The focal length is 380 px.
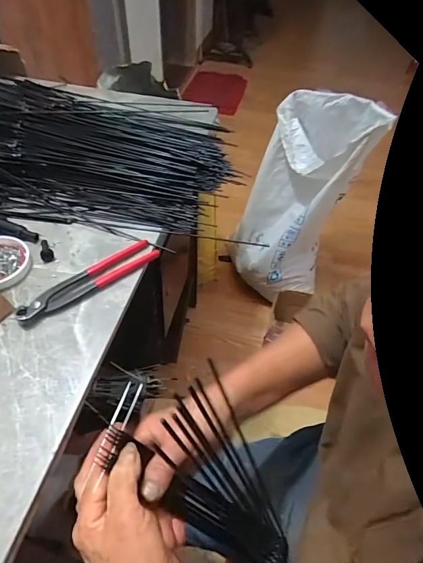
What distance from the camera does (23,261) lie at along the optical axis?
524 millimetres

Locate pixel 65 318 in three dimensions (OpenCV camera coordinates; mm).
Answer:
(-183, 47, 473)

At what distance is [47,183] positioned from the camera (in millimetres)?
627

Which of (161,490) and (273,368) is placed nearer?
(161,490)

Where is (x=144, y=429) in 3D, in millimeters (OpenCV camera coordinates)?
(-63, 138, 354)

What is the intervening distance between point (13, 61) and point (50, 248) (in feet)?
2.18

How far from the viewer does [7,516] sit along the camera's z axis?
1.084ft

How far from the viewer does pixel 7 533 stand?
323mm

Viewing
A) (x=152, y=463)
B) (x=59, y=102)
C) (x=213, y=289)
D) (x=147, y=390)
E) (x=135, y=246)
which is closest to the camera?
(x=152, y=463)

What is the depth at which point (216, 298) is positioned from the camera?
1562mm

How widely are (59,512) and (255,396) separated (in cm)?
92.6

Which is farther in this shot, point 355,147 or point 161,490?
point 355,147

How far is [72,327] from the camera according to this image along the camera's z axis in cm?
46.4

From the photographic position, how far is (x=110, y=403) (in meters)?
1.19

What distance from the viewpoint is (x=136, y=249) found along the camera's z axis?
0.56m

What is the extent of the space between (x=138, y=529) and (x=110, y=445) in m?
0.07

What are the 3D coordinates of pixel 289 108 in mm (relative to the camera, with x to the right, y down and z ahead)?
(243, -540, 1175)

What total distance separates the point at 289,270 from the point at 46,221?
979 millimetres

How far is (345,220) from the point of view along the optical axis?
2.00 meters

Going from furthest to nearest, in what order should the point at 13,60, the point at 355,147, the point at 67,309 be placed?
the point at 355,147, the point at 13,60, the point at 67,309

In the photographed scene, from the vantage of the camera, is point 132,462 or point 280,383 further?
point 280,383

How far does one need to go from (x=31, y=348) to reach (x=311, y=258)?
3.985 ft

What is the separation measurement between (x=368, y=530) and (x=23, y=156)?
2.235 feet
